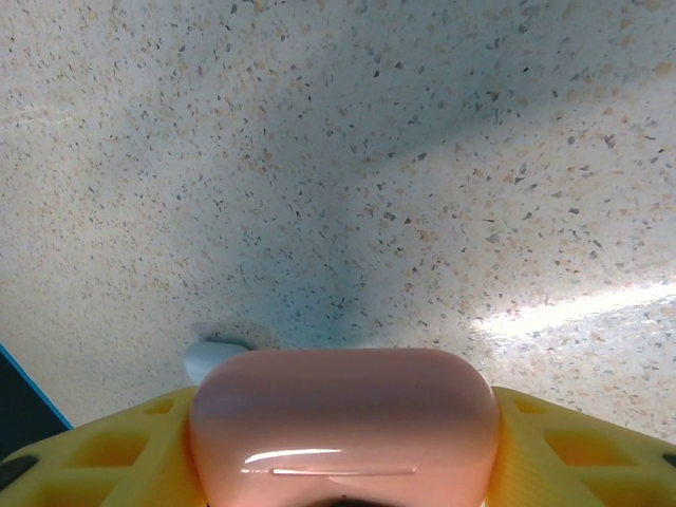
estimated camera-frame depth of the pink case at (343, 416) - 2.7 inches.
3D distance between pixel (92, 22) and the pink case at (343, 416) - 8.5 inches.
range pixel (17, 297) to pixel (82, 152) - 10.7 inches.
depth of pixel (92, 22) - 7.5 inches.
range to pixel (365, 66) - 5.6 inches.
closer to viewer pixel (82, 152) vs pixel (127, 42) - Pixel (127, 42).
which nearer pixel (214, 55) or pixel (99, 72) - Pixel (214, 55).
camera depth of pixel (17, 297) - 16.6 inches.
